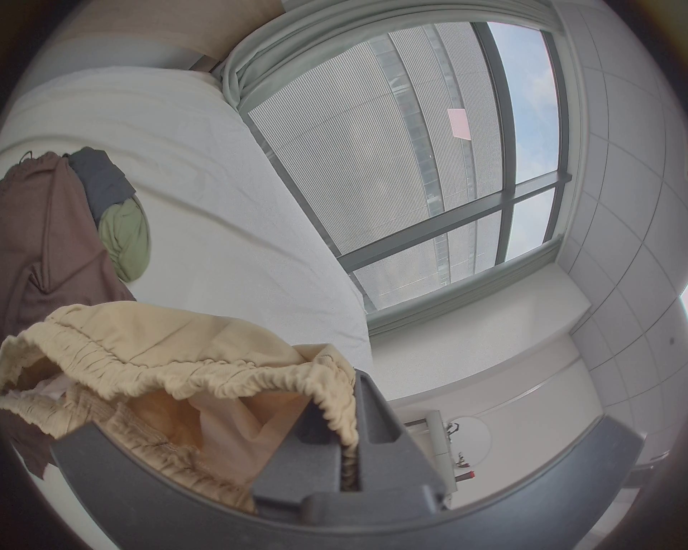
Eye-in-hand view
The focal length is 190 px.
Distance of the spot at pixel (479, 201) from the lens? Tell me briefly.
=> About 1294 millimeters from the camera.
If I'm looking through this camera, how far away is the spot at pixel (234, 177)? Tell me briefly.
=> 554 millimeters.
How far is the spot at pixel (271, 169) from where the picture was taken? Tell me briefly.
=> 879 millimeters, roughly.
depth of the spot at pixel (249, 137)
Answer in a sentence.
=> The camera is 750 millimeters from the spot at pixel (249, 137).
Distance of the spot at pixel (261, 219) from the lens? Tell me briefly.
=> 637 millimeters from the camera.
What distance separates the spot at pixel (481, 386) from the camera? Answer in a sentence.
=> The spot at pixel (481, 386) sits about 1775 millimeters away.
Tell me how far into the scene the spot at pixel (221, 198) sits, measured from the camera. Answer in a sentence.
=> The camera is 465 millimeters from the spot at pixel (221, 198).
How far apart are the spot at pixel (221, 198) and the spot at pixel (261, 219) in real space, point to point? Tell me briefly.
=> Just about 181 millimeters.
